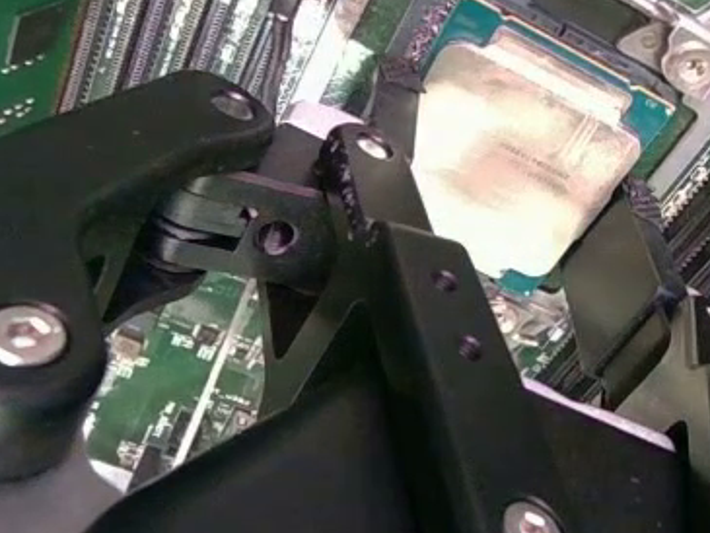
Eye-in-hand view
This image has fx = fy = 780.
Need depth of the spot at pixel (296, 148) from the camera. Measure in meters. 0.114m.
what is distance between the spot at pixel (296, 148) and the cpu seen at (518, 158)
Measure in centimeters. 4.6cm.
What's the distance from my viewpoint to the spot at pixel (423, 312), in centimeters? 7.9cm.
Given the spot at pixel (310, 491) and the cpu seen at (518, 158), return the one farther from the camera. The cpu seen at (518, 158).
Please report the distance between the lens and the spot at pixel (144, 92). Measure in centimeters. 9.9cm.
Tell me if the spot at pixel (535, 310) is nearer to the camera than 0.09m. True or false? False.
